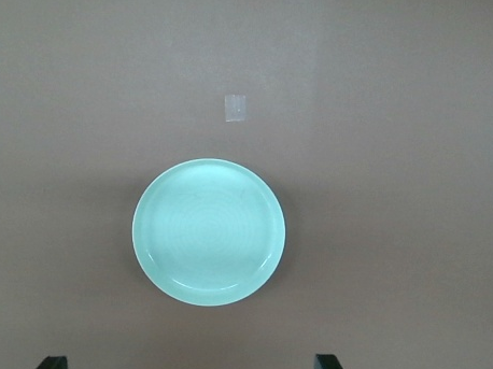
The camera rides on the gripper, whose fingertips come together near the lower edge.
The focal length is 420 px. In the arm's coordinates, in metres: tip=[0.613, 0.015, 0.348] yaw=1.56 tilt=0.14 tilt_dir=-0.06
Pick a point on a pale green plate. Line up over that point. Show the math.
Pale green plate: at (209, 232)
Where the gripper would land: (210, 191)
Offset right in the picture ≈ -0.003 m
Offset up in the picture ≈ -0.052 m
Picture right, in the arm's axes = (cos(yaw), sin(yaw)) = (cos(1.56), sin(1.56)) = (0.011, 1.000)
Picture up, in the arm's axes = (-sin(yaw), cos(yaw)) = (-1.000, 0.011)
Move = offset right × picture right + offset up × picture up = -0.003 × (0.011, 1.000) + (-0.052) × (-1.000, 0.011) = (0.052, -0.004) m
Target = tip + move = (0.613, 0.015) + (0.052, -0.004) = (0.665, 0.011) m
Length of the move = √(0.052² + (-0.004)²) = 0.052 m
Lined up to begin with (within 0.02 m)? 0.052 ≥ 0.02, so no
